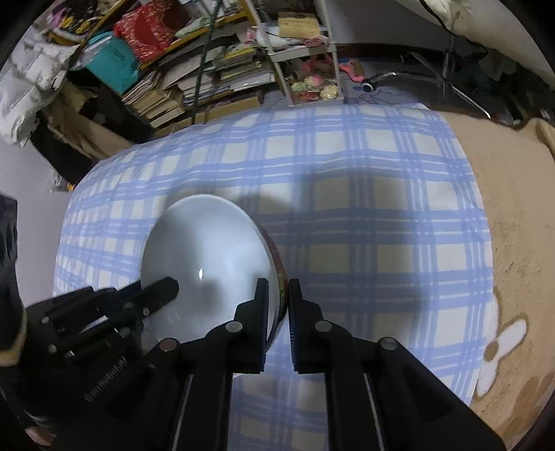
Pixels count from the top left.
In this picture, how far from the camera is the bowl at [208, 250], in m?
0.158
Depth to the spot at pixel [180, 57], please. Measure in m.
0.595
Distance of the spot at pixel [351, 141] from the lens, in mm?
181
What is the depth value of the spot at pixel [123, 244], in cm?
24.0
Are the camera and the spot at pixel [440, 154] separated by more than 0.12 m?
yes
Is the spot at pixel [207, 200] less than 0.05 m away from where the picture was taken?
no
